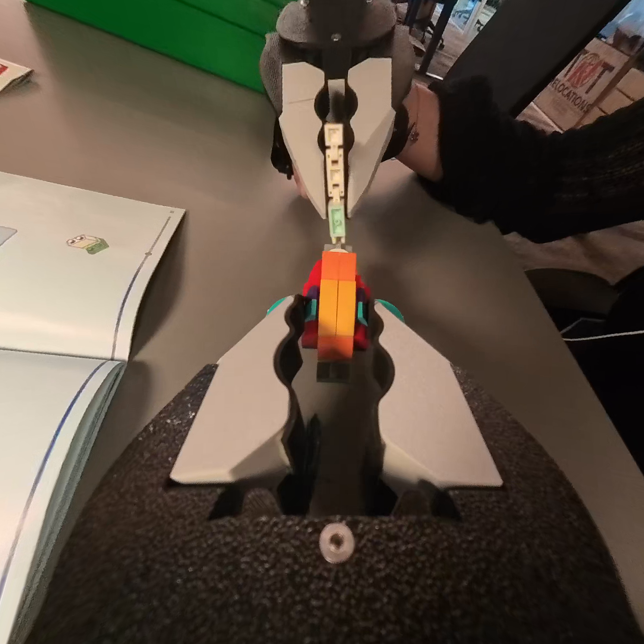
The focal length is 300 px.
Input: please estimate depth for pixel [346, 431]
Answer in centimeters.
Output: The depth is 16.0 centimeters.
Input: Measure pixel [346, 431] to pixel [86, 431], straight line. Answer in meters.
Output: That's roughly 0.115 meters.
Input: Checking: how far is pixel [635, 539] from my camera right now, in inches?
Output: 6.4 inches or so.
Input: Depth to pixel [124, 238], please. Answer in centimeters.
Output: Looks like 18.5 centimeters.
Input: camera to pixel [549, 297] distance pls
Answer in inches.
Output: About 17.5 inches from the camera.
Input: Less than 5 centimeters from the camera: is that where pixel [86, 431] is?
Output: Nope.
